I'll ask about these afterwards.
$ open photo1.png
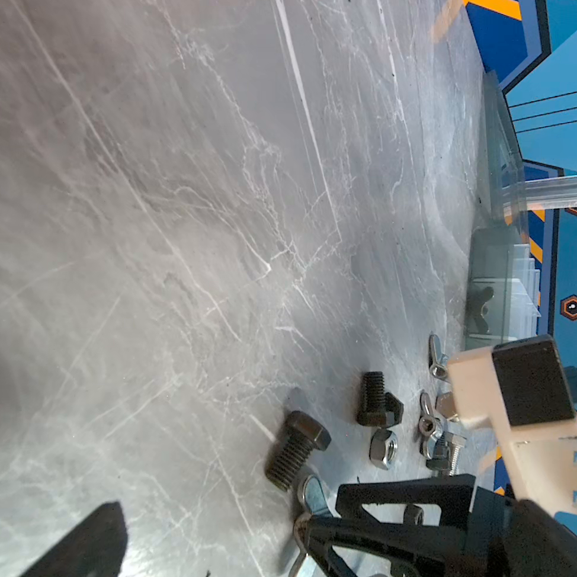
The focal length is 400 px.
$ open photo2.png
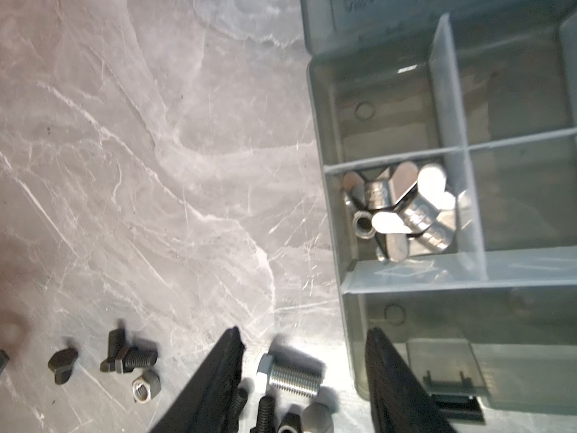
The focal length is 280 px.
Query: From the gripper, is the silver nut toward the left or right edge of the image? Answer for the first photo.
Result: right
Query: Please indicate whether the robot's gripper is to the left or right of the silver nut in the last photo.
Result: right
